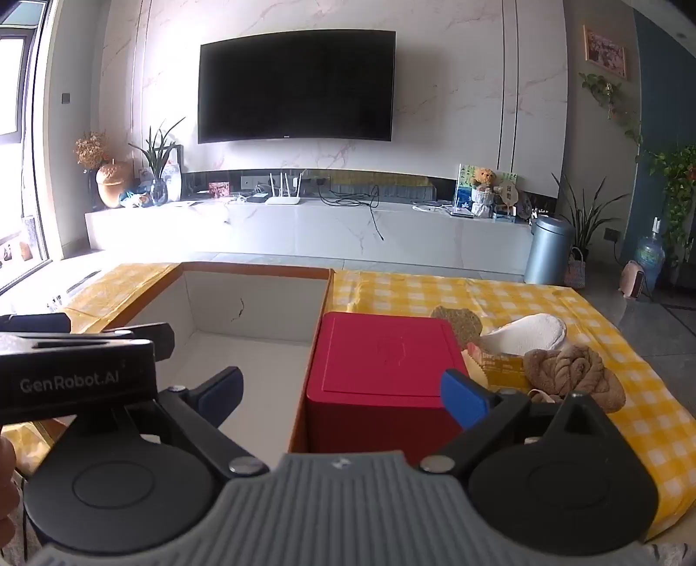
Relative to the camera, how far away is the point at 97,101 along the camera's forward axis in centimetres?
169.1

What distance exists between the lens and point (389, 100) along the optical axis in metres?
1.550

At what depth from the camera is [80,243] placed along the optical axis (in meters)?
1.975

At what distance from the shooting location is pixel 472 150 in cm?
171.2

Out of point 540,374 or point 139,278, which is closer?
point 540,374

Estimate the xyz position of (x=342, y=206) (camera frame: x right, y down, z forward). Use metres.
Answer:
(-0.003, -0.474, 1.730)

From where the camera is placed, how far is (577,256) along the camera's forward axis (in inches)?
63.63

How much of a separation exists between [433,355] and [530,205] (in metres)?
1.951

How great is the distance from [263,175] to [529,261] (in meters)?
1.673

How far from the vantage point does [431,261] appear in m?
1.789

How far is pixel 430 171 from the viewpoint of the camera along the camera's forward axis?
1.807 meters

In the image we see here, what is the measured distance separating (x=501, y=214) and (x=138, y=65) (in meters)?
2.713

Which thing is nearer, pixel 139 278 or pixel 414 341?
pixel 414 341

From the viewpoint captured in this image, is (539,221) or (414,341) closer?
(414,341)

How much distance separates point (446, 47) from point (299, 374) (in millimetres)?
1977

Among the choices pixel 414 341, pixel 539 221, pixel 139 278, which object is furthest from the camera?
pixel 539 221

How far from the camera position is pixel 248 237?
1824mm

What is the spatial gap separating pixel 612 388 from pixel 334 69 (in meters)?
1.853

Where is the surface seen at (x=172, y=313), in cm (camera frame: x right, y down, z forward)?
(-21.9, 2.5, 37.8)

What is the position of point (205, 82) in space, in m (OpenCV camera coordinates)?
(-0.846, -1.293, 1.558)

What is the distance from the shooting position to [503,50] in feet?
4.537

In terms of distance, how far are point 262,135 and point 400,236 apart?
99.3 centimetres

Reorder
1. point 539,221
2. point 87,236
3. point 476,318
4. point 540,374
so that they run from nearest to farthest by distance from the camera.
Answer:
point 540,374
point 476,318
point 539,221
point 87,236
